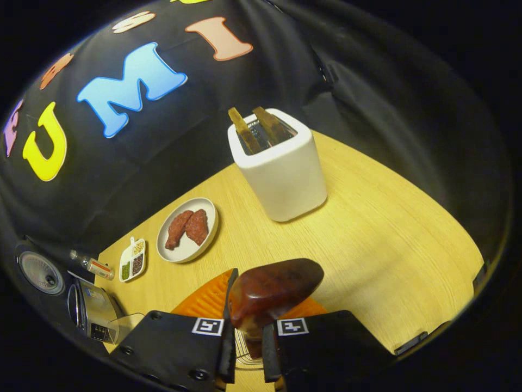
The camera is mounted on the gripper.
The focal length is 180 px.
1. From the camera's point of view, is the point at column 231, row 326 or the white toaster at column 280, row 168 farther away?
The white toaster at column 280, row 168
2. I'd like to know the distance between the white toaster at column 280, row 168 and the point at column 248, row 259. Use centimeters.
18.7 centimeters
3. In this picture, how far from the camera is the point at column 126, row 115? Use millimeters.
379 millimeters
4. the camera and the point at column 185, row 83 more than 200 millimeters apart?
Yes
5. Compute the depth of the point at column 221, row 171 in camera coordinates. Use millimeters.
541 millimeters
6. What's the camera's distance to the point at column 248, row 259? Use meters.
0.292 meters
